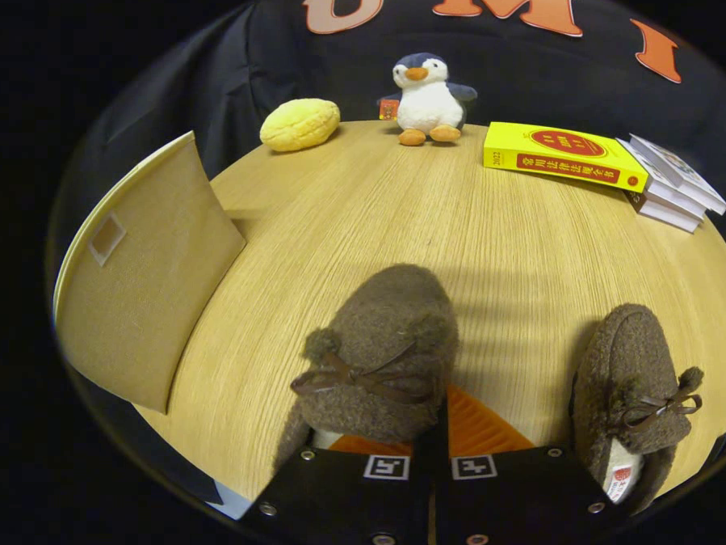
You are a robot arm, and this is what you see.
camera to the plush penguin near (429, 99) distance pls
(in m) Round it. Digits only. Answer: 0.37
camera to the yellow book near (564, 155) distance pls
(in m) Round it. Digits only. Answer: 0.26
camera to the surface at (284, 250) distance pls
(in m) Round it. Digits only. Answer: 0.31
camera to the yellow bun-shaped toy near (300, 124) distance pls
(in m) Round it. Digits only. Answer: 0.45
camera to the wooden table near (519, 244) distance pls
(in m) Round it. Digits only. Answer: 0.24
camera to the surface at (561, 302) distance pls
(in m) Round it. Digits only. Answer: 0.19
